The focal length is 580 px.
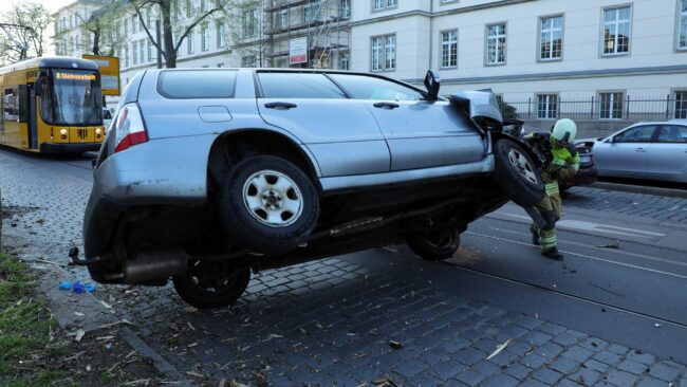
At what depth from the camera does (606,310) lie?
4.73 m

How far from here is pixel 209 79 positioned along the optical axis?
13.9 feet

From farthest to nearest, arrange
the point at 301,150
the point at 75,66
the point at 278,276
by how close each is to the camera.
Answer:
the point at 75,66 > the point at 278,276 > the point at 301,150

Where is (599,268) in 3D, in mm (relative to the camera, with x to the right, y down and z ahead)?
(2655, 772, 6051)

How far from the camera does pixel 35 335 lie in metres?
4.02

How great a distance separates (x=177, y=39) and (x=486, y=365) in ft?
183

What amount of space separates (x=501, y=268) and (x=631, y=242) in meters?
2.47

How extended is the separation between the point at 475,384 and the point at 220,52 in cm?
5216

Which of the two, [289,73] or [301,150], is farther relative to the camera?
[289,73]

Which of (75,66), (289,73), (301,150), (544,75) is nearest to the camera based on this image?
(301,150)

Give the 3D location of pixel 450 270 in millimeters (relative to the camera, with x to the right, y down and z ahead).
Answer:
(1079, 771, 5875)

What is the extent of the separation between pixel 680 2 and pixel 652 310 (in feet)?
83.3

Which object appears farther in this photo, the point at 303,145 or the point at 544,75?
the point at 544,75

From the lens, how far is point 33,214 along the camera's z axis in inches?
351

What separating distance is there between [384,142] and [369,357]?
1590 mm

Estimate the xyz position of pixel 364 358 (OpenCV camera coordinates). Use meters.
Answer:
(0.14, 1.09, 3.86)

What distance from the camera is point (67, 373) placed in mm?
3531

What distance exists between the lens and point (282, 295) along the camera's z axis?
516cm

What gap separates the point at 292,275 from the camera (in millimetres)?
5770

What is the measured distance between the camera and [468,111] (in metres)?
5.20

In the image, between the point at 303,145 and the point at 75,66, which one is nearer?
the point at 303,145

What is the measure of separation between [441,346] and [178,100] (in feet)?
8.00

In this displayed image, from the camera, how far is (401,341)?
4133 millimetres
